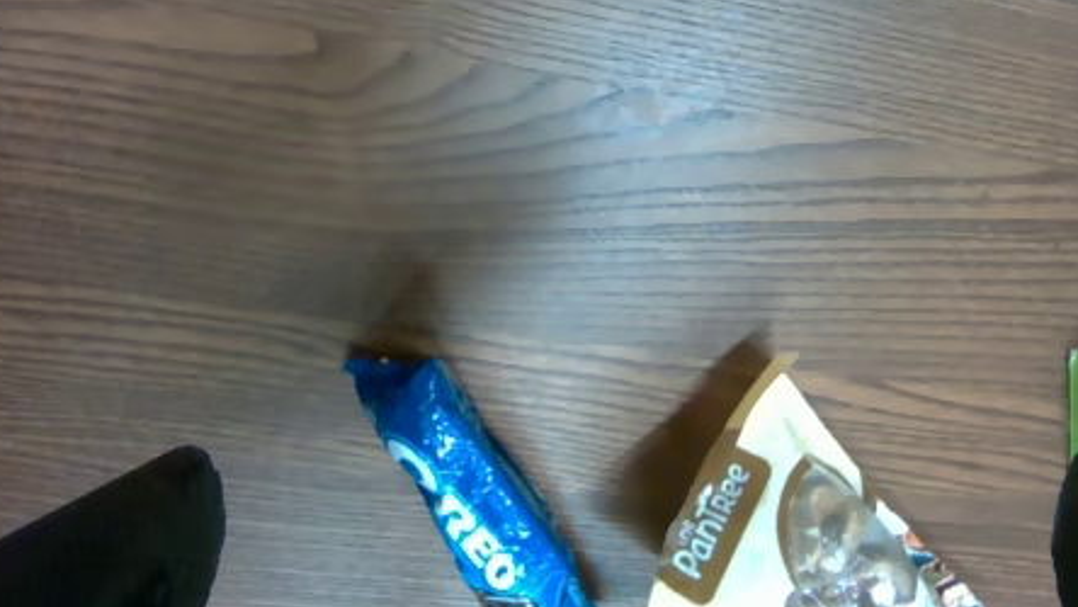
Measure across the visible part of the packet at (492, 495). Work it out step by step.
Actual size ≈ 4.0 cm
Opposite edges: (438, 527), (522, 478)
Apparent size = sqrt((522 - 438)^2 + (527 - 478)^2) = 97 px
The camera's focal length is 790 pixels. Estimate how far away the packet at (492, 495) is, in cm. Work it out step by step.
Distance = focal length * actual size / apparent size = 790 * 4.0 / 97 = 32.6 cm
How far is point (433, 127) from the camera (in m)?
0.349
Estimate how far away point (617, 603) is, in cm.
39.1
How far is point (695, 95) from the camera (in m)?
0.367
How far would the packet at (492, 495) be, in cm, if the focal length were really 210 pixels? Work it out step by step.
Distance = focal length * actual size / apparent size = 210 * 4.0 / 97 = 8.7 cm
